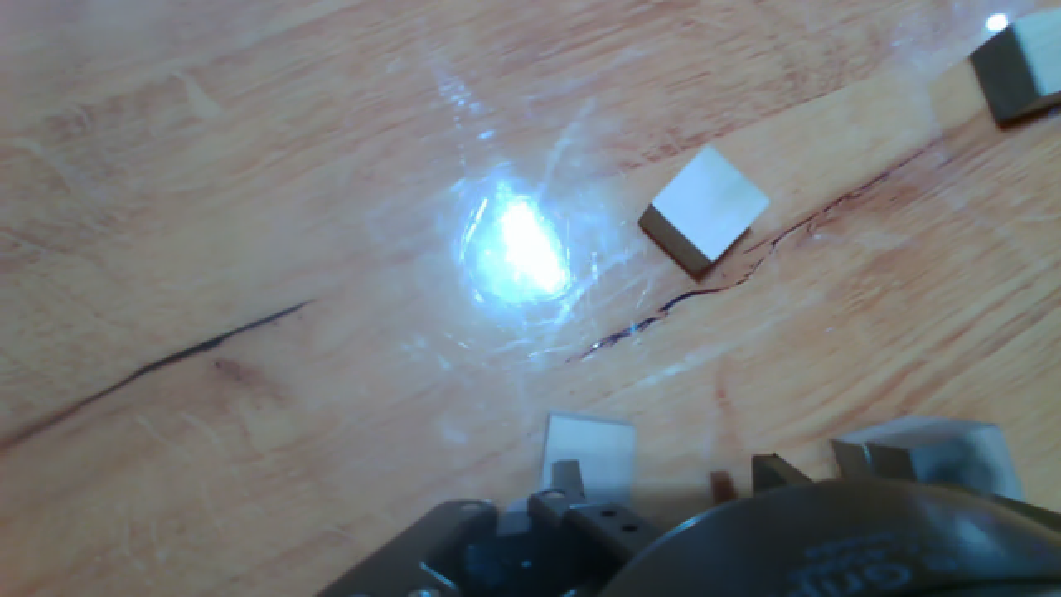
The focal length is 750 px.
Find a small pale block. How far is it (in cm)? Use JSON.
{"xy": [705, 208], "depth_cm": 25.8}
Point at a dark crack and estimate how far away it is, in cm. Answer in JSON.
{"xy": [57, 417], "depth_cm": 27.8}
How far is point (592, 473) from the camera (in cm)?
24.8
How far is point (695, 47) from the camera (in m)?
0.294
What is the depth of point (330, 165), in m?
0.289
